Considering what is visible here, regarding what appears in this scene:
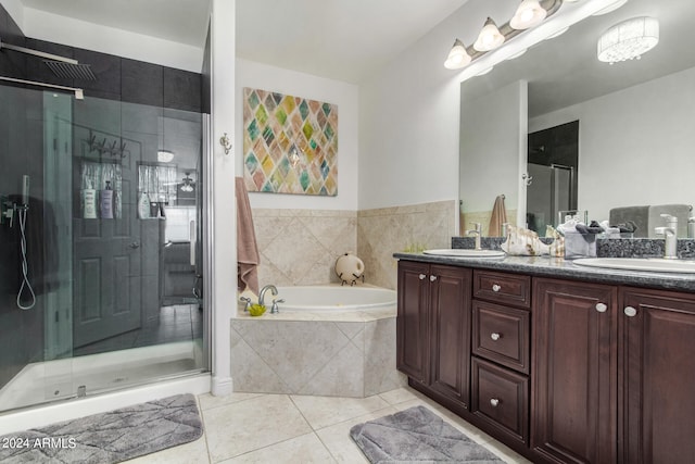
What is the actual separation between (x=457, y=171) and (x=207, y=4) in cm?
217

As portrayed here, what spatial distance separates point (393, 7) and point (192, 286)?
2411 millimetres

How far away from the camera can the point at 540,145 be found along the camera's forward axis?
1.97 m

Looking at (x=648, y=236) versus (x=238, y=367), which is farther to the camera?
(x=238, y=367)

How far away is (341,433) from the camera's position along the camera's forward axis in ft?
5.67

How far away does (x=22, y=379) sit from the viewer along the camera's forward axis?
6.31 feet

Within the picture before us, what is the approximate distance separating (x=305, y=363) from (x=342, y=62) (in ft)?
8.76

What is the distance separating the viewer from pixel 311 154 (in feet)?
11.1

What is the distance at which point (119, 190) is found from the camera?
2207 mm

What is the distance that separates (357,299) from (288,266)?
29.7 inches

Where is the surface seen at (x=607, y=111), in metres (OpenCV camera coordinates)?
(1.32, -0.61, 1.69)

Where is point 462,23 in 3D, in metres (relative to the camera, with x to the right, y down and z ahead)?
(0.82, -1.49, 2.37)

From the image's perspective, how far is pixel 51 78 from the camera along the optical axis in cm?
239

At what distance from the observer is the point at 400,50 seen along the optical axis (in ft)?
9.68

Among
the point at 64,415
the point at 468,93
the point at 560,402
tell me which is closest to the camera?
the point at 560,402

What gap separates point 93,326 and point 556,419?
8.60 ft

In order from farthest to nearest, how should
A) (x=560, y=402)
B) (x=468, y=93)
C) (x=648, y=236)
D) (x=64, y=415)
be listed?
1. (x=468, y=93)
2. (x=64, y=415)
3. (x=648, y=236)
4. (x=560, y=402)

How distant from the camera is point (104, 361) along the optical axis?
6.93 feet

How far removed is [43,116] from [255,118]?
1.52m

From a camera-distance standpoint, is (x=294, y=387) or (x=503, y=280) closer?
(x=503, y=280)

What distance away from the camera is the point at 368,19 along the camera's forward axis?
99.0 inches

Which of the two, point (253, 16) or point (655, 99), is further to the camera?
point (253, 16)

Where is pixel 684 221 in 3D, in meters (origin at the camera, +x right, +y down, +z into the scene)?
(1.44, -0.05, 1.42)
